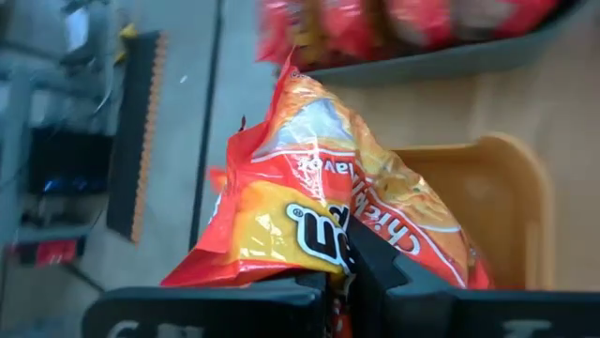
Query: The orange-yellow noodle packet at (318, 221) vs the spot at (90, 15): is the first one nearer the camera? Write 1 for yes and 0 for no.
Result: 1
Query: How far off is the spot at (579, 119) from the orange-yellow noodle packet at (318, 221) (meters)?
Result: 0.221 meters.
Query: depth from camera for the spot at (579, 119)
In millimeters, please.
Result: 201 millimeters.
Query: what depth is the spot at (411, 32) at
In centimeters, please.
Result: 17.0 centimeters.
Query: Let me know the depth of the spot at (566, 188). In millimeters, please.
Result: 202 millimeters.
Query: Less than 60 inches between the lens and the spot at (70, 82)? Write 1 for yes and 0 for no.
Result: 0
